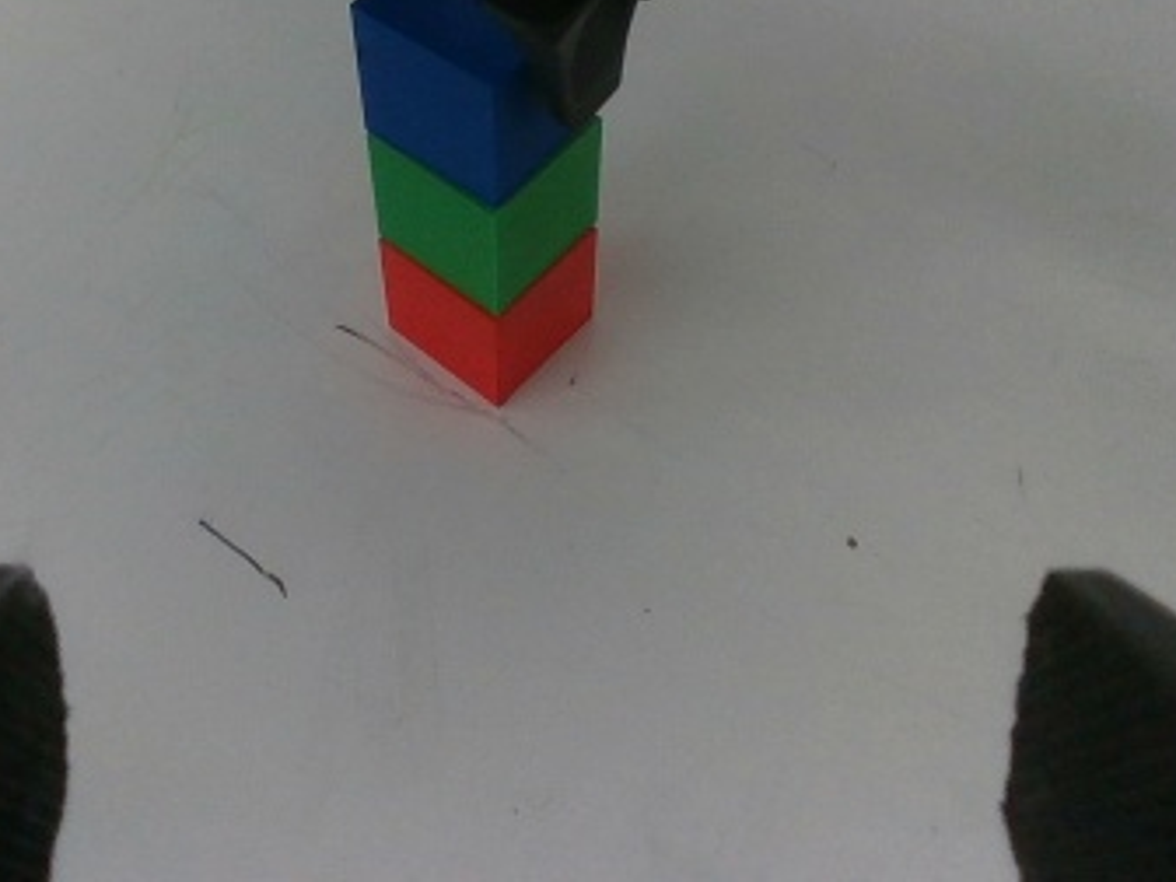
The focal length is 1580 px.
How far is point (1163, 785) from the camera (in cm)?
9.5
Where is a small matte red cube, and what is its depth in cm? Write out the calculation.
Location: (484, 344)
Endpoints: (392, 326), (588, 316)
Size in pixels = sqrt((588 - 392)^2 + (326 - 316)^2) = 196 px
True size: about 6.6 cm
Depth = focal length * true size / size in pixels = 1580 * 6.6 / 196 = 53.2 cm
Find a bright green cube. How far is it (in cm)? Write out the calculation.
Location: (484, 246)
Endpoints: (379, 230), (595, 213)
Size in pixels = sqrt((595 - 379)^2 + (230 - 213)^2) = 217 px
True size: about 6.7 cm
Depth = focal length * true size / size in pixels = 1580 * 6.7 / 217 = 48.8 cm
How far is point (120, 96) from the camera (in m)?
0.62
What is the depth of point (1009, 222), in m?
0.56
